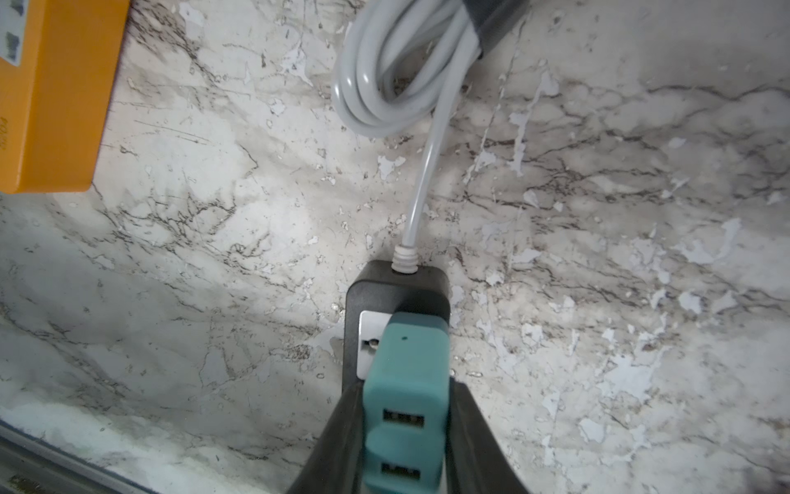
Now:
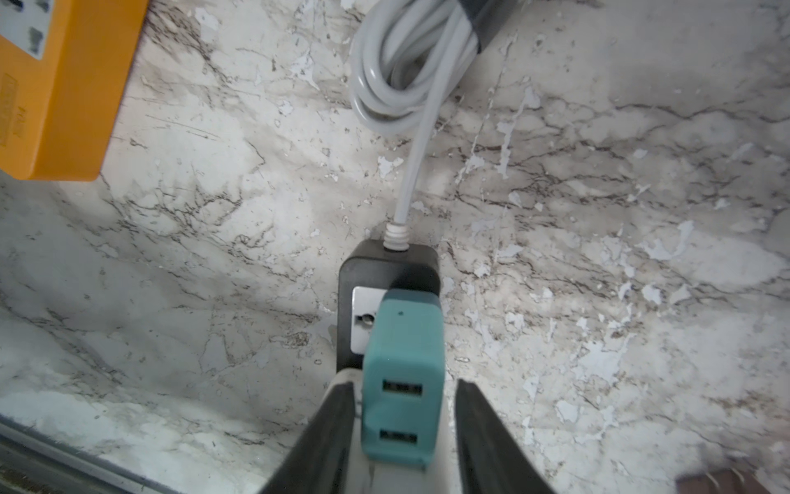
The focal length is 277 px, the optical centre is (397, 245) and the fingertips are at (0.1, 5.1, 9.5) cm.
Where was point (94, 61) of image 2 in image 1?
[75, 65]
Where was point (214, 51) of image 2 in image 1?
[201, 48]
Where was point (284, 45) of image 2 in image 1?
[273, 39]
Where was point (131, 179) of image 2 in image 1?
[123, 188]
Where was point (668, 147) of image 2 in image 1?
[711, 134]
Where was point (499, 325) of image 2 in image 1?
[514, 337]
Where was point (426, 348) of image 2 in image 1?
[430, 376]
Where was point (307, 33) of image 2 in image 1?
[297, 24]
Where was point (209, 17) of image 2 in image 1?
[194, 12]
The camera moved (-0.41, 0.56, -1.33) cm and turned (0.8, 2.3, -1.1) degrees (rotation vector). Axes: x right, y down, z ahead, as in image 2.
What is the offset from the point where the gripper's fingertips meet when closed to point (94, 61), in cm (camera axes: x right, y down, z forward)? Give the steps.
In image 1: (75, 65)
Lens distortion: small
Corrected for the turn = (75, 65) rotated by (-0.8, -2.3, 1.1) degrees = (55, 55)
Parallax in x = 55 - 94 = -39 px
Pixels from centre = 55 - 397 = -342 px
Depth = (focal length * move right - pixels from centre * move ahead) / parallax = (277 * (-0.41) - (-342) * (-1.33)) / (-39) = (-113.57 - 454.86) / (-39) = -568.43 / (-39) = 14.6 cm
Right of the camera ~ -16.1 cm
Down from the camera ~ -9.1 cm
Offset = (right, down, depth) - fingertips = (-16.1, -9.1, 14.6) - (0.1, 5.1, 9.5) = (-16.2, -14.2, 5.1) cm
Between the fingers? no
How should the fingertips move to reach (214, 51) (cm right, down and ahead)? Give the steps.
In image 1: (201, 48)
Lens distortion: small
Corrected for the turn = (201, 48) rotated by (-0.8, -2.3, 1.1) degrees = (190, 44)
Parallax in x = 190 - 214 = -24 px
Pixels from centre = 190 - 397 = -207 px
Depth = (focal length * move right - pixels from centre * move ahead) / parallax = (277 * (-0.41) - (-207) * (-1.33)) / (-24) = (-113.57 - 275.31) / (-24) = -388.88 / (-24) = 16.2 cm
Right of the camera ~ -10.7 cm
Down from the camera ~ -10.6 cm
Offset = (right, down, depth) - fingertips = (-10.7, -10.6, 16.2) - (0.1, 5.1, 9.5) = (-10.8, -15.7, 6.7) cm
Between the fingers? no
